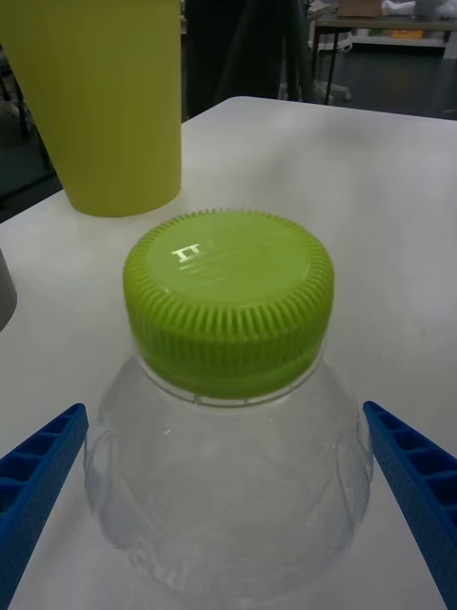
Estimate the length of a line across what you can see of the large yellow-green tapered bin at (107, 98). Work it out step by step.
Real size ≈ 16.4 cm
Edges: (30, 108), (180, 108)
Apparent size = 180 - 30 = 150 px
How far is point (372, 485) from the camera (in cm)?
23.2
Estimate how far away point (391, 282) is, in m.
0.376
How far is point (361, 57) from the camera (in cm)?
512.8
